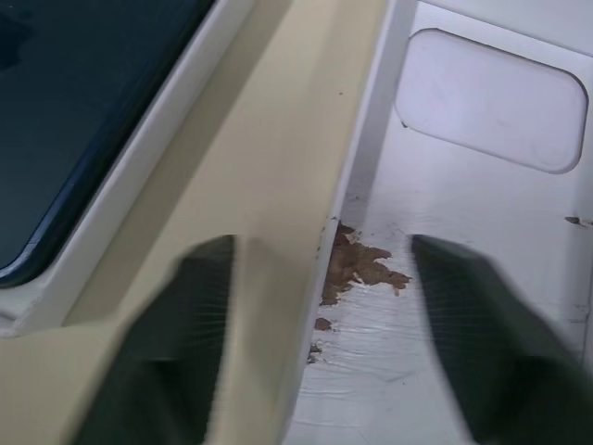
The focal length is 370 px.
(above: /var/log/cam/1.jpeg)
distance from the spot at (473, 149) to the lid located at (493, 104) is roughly 2.3 centimeters
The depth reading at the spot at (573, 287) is 13.0 centimeters.
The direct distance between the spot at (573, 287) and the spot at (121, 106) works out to 15.9 centimeters.
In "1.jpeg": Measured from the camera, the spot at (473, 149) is 13.7 centimeters away.
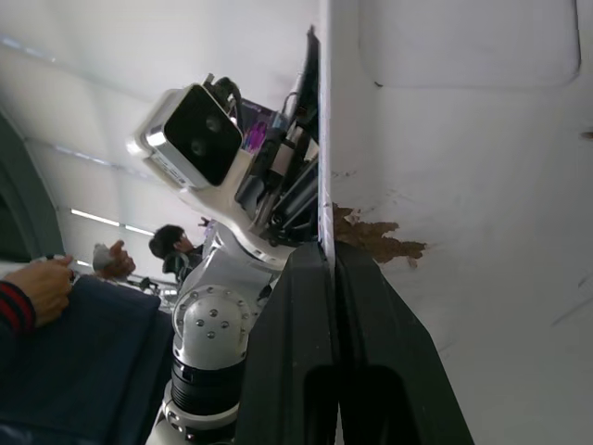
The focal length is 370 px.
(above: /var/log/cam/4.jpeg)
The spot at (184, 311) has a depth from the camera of 24.9 centimeters.
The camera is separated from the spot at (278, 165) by 18.0 centimeters.
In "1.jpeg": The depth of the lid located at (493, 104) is 14.3 centimeters.
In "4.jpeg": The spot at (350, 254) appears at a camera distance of 8.1 centimeters.
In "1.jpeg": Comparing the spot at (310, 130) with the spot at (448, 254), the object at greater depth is the spot at (310, 130).
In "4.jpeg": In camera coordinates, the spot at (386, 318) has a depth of 6.6 centimeters.
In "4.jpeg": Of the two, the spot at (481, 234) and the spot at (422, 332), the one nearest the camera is the spot at (422, 332).
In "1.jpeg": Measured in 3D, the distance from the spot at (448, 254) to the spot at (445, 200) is 5.4 centimeters.
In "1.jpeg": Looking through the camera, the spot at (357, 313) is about 11.7 centimeters away.
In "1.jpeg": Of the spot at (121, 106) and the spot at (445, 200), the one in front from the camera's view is the spot at (121, 106).
